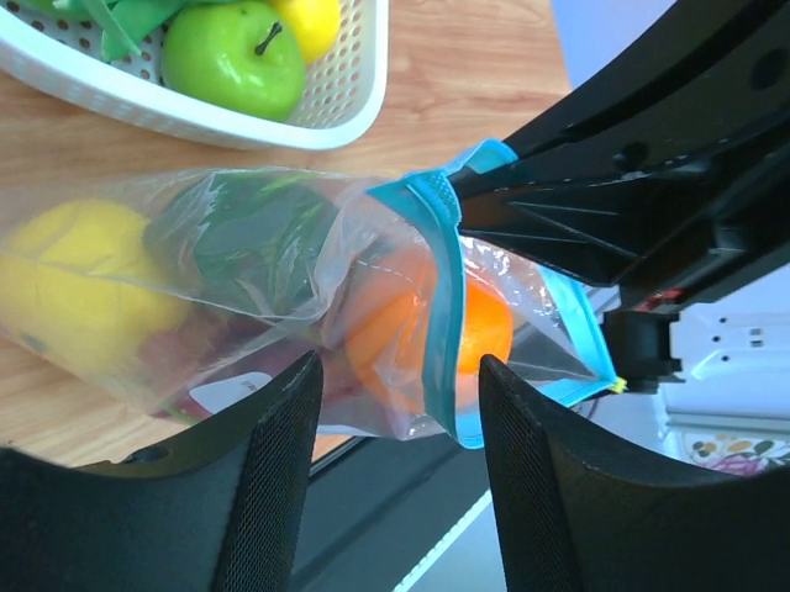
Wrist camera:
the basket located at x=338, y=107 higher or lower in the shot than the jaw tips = Higher.
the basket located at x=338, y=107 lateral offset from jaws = 4 centimetres to the left.
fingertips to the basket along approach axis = 23 centimetres.
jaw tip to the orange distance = 2 centimetres.
